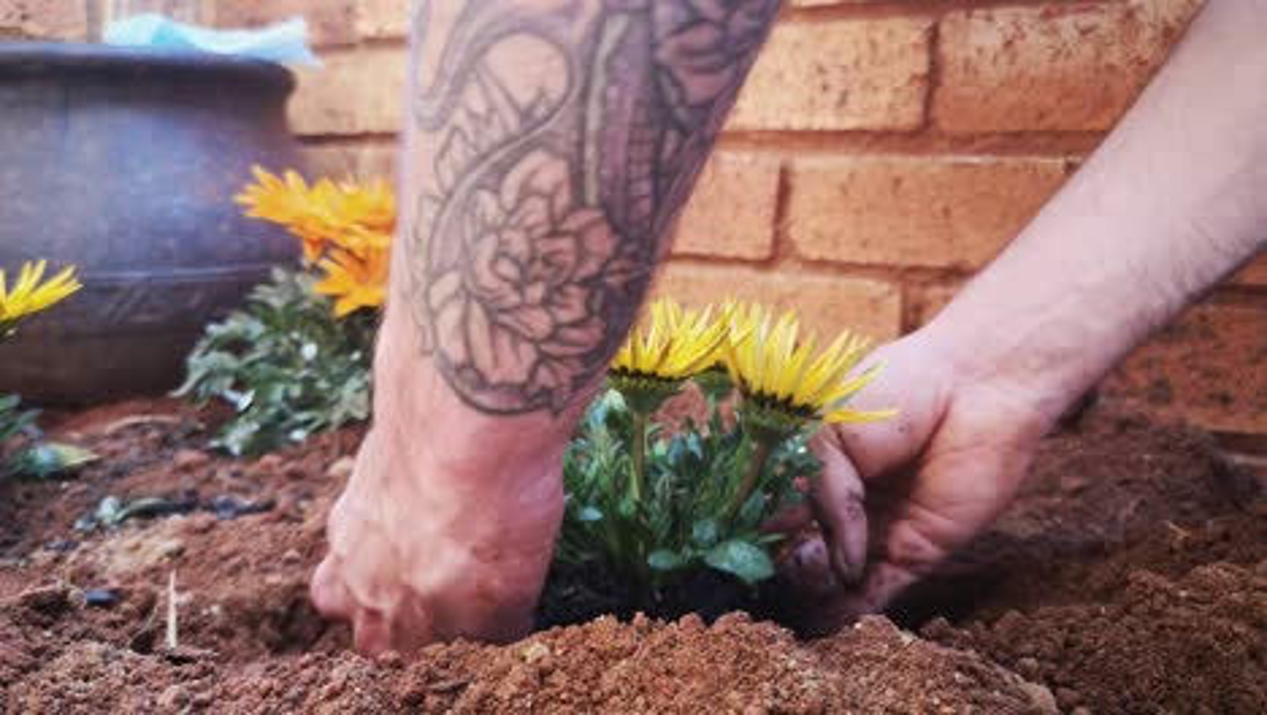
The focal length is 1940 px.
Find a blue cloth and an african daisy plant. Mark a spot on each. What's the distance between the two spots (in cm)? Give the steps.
Blue cloth: at (217, 39), depth ≈ 162.5 cm
African daisy plant: at (707, 459), depth ≈ 103.4 cm
Difference across the image ≈ 50.3 cm
Depth difference = 162.5 − 103.4 = 59.1 cm
Straight-line distance = √(difference across the image² + depth difference²) = √(50.3² + 59.1²) = 77.6 cm
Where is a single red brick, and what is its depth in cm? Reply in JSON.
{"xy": [913, 207], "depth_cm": 139.2}
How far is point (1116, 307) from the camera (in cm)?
105.0
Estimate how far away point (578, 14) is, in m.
0.851
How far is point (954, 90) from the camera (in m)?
1.372
